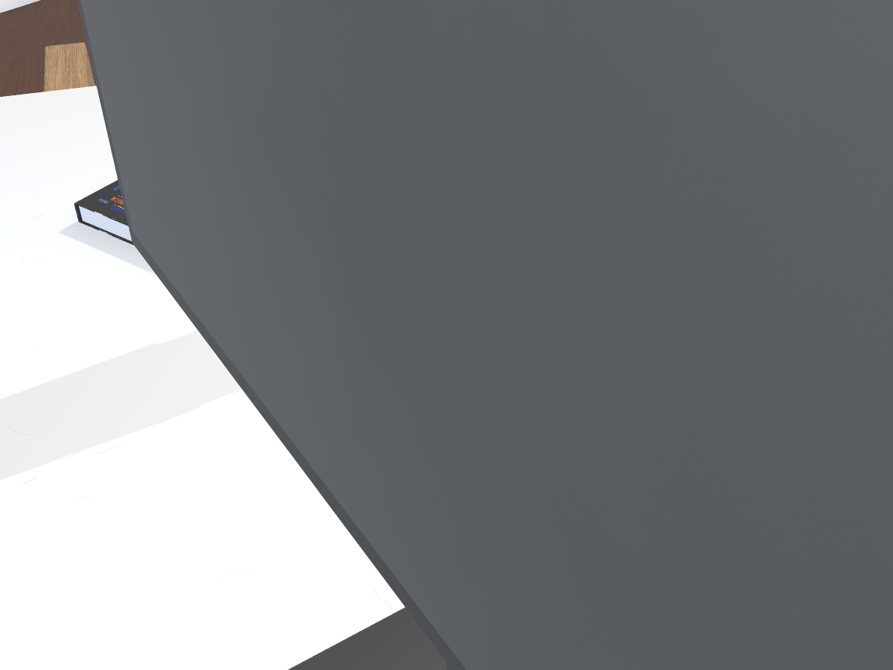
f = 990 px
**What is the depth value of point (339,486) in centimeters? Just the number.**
34.4

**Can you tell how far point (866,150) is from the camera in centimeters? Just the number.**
11.8

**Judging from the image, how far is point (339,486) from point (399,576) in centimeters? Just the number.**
4.1

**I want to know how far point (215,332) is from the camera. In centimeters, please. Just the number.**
42.0

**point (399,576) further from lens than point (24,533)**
Nope.

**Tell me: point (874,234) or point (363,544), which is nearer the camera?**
point (874,234)

